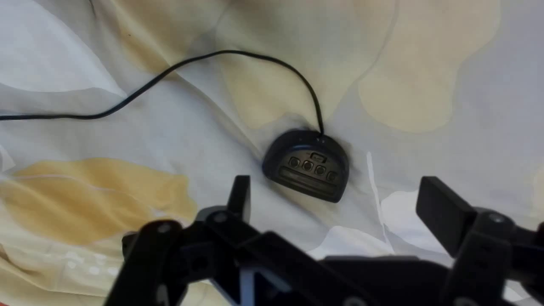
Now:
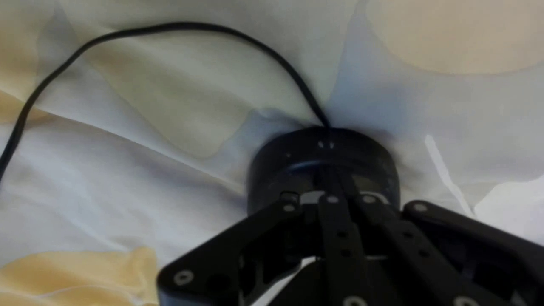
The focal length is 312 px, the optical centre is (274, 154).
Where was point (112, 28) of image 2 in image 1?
[237, 48]
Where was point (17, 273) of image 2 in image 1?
[89, 168]
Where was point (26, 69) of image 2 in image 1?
[181, 50]
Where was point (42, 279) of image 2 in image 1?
[102, 177]
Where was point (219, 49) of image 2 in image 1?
[285, 76]
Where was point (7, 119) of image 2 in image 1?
[154, 71]
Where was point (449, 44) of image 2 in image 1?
[389, 111]
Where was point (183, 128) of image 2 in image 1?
[248, 109]
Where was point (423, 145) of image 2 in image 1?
[365, 158]
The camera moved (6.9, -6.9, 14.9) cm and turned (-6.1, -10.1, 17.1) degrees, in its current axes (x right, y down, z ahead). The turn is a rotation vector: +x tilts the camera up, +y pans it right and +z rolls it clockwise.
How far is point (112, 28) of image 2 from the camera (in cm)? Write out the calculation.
Match in image 1: (237, 48)
Lens distortion: small
Corrected for the turn = (237, 48) rotated by (6.1, 10.1, -17.1) degrees = (256, 20)
Disparity in x = 256 − 112 = 144 px
Pixels from centre = 256 − 274 = -18 px
Depth = (focal length × move right − pixels from centre × move ahead) / disparity = (312 × 6.9 − (-18) × 14.9) / 144 = (2152.8 − (-268.2)) / 144 = 2421 / 144 = 16.8 cm
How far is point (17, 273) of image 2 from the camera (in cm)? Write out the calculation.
Match in image 1: (89, 168)
Lens distortion: small
Corrected for the turn = (89, 168) rotated by (6.1, 10.1, -17.1) degrees = (164, 177)
Disparity in x = 164 − 17 = 147 px
Pixels from centre = 164 − 274 = -110 px
Depth = (focal length × move right − pixels from centre × move ahead) / disparity = (312 × 6.9 − (-110) × 14.9) / 147 = (2152.8 − (-1639)) / 147 = 3791.8 / 147 = 25.8 cm
